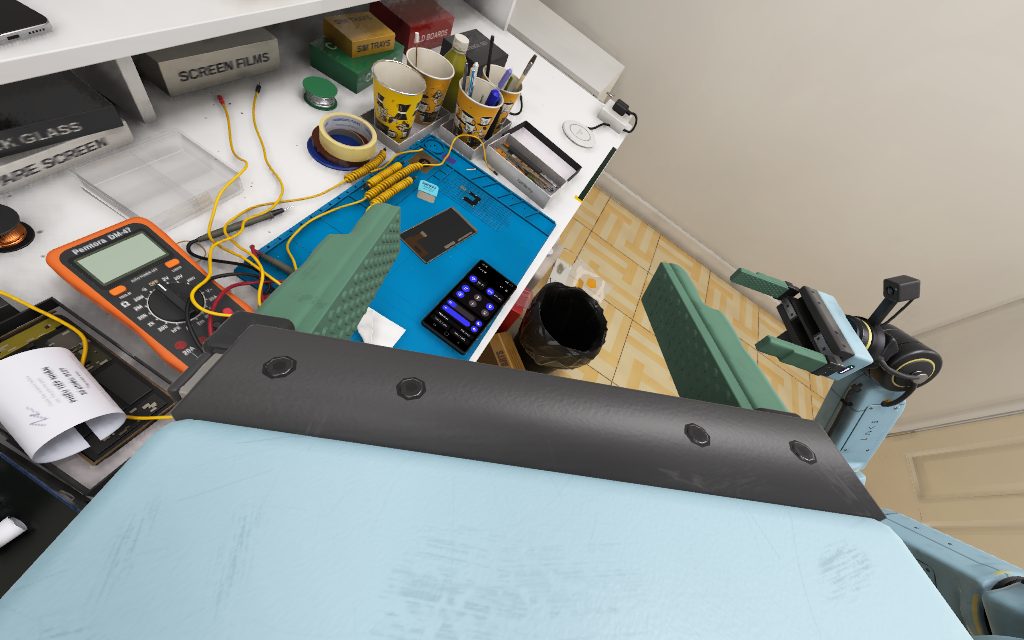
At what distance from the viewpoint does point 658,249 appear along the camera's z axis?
2209 mm

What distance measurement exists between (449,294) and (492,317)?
2.90 inches

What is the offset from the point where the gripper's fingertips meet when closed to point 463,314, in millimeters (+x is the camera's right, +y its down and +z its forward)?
(-79, 18, 394)

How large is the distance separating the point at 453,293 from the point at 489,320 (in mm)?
68

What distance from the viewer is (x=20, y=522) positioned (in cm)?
27.1

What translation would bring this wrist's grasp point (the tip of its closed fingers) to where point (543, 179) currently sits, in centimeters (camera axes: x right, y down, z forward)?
(6.0, -27.4, 63.2)

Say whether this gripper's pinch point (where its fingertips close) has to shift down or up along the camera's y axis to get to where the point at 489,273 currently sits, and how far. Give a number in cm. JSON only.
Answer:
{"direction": "up", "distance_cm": 5.0}

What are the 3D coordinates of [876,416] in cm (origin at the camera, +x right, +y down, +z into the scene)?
(50.4, 13.4, 50.7)

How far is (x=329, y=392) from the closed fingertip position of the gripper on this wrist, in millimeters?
107

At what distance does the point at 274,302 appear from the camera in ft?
0.282

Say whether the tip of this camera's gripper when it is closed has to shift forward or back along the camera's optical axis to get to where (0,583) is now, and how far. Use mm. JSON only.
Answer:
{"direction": "forward", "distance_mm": 107}

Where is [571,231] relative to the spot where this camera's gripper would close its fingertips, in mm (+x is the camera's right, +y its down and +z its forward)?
(312, -449, 1815)

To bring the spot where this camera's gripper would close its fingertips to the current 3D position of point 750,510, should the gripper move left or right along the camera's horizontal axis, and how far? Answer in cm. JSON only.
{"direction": "right", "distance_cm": 2.9}

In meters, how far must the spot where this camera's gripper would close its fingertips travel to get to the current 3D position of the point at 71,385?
0.419

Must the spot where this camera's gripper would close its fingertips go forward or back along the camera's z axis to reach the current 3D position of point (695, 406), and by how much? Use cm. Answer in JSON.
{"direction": "back", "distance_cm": 8.0}

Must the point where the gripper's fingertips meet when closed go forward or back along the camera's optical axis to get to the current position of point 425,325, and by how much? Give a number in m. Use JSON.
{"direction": "forward", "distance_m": 0.363}

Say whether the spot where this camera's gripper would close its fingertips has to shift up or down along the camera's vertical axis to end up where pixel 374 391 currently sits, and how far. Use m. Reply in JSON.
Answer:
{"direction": "down", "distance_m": 0.037}

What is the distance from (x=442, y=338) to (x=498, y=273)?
15.9cm

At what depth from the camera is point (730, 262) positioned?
2.251 metres

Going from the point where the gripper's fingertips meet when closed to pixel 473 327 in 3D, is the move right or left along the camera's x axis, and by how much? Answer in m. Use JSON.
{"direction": "left", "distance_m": 0.064}
